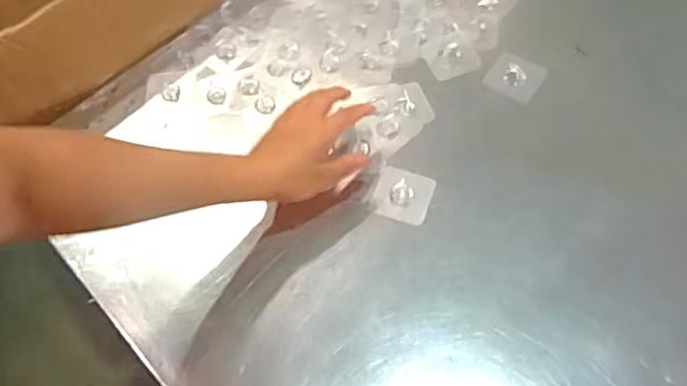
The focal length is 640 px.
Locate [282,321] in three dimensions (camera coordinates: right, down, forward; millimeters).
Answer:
(-54, 114, 581)

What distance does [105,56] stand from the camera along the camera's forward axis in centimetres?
71.8

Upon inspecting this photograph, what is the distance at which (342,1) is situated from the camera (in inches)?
30.40

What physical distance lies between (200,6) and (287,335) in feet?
1.371

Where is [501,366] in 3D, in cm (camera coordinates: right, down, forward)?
(13.5, 14.7, 55.2)

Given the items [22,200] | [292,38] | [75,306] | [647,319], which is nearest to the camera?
[22,200]

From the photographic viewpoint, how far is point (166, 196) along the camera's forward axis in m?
0.507

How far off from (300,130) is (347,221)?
103mm

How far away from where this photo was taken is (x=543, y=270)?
585mm

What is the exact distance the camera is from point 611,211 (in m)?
0.605

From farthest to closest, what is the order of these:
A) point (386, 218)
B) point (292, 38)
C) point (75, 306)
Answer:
point (75, 306)
point (292, 38)
point (386, 218)

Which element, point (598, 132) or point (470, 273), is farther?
point (598, 132)

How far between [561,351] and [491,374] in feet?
0.209

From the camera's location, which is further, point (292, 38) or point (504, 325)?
point (292, 38)

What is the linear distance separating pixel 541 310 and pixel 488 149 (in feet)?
0.575

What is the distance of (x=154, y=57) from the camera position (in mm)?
755

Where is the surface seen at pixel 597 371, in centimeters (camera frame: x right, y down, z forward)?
(21.3, 14.9, 54.2)

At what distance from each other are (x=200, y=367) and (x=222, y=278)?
8.3cm

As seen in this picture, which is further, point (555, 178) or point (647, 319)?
point (555, 178)

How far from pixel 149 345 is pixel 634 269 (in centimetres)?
43.7

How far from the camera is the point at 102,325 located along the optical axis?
4.803 feet

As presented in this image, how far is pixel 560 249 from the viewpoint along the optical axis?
0.591 metres

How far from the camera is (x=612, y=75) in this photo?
2.244ft
